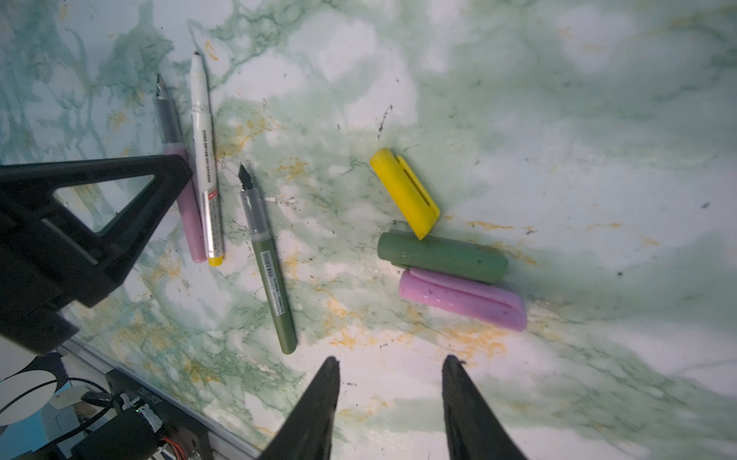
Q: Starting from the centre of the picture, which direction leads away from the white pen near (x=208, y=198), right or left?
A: right
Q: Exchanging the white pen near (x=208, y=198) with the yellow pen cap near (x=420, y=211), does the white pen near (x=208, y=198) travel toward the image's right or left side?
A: right
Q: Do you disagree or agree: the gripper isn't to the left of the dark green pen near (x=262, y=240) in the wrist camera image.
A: agree
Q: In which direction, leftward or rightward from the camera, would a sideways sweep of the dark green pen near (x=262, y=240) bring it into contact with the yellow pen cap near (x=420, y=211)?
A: rightward
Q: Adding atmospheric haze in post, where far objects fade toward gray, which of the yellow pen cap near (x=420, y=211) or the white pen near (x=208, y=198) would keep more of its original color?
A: the yellow pen cap
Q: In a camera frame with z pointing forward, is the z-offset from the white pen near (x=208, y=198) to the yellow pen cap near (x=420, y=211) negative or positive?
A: negative
